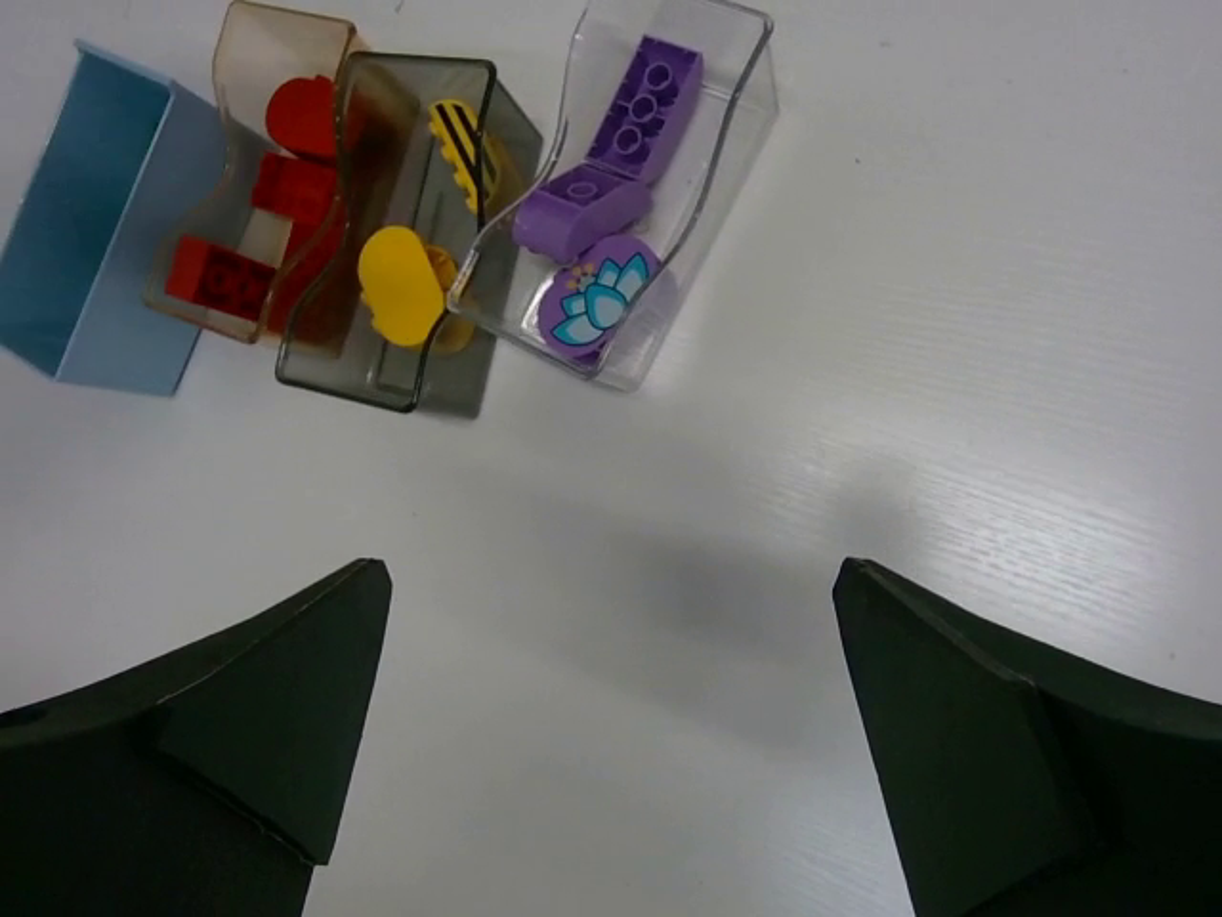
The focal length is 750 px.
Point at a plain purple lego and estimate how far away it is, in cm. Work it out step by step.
Pixel: (646, 119)
Edges: (622, 172), (681, 46)
Span in the image = sqrt((681 - 622)^2 + (172 - 46)^2) = 139 px
Real span: about 6.3 cm
Depth = focal length * real span / span in the image = 750 * 6.3 / 139 = 34.0 cm
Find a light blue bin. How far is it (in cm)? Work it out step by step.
Pixel: (104, 167)
Edges: (68, 381), (176, 85)
Span in the image = sqrt((176 - 68)^2 + (381 - 85)^2) = 315 px
Real span: about 16.2 cm
Depth = focal length * real span / span in the image = 750 * 16.2 / 315 = 38.6 cm
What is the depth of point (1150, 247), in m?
0.305
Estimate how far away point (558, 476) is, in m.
0.377
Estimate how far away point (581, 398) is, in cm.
37.5
